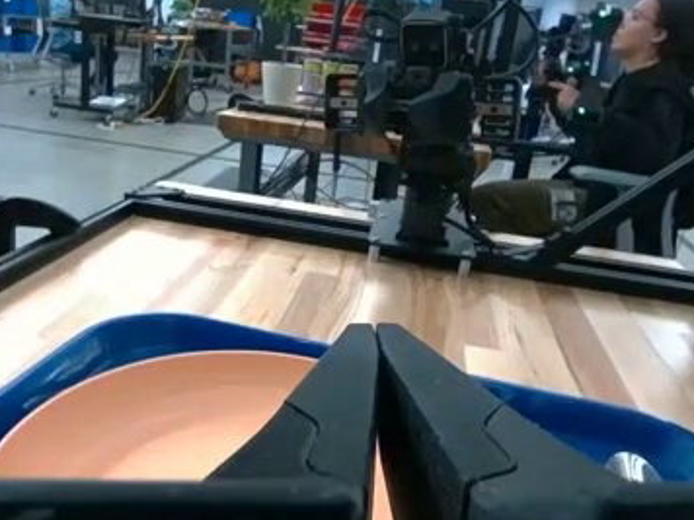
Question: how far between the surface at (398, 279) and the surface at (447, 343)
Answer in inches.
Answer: 5.7 in

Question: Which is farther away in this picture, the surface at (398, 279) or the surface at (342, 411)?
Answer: The surface at (398, 279), it's more distant.

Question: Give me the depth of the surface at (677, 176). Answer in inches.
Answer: 27.5 in.

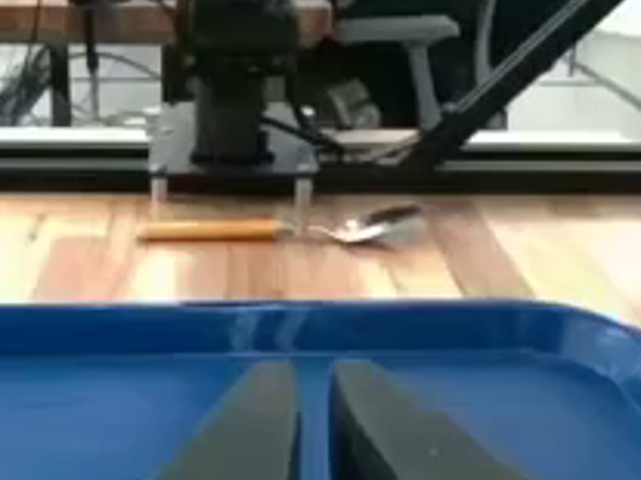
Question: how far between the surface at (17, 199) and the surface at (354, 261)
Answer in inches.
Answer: 10.4 in

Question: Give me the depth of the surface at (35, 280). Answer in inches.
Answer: 23.6 in.

